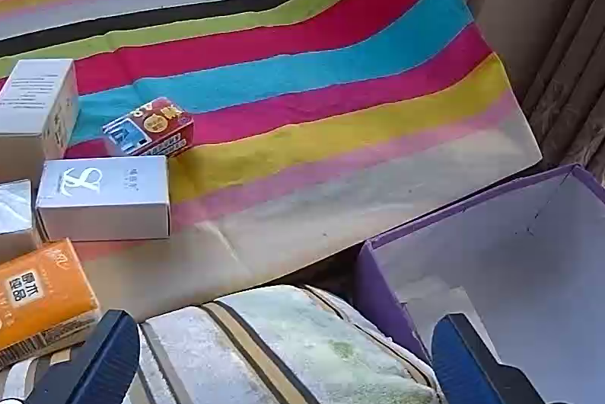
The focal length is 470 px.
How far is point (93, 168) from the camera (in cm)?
28.0
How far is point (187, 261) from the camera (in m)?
0.288
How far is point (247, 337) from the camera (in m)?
0.207
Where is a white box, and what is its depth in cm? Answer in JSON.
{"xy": [116, 195], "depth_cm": 27.0}
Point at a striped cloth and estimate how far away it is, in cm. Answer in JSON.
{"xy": [297, 13], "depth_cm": 55.1}
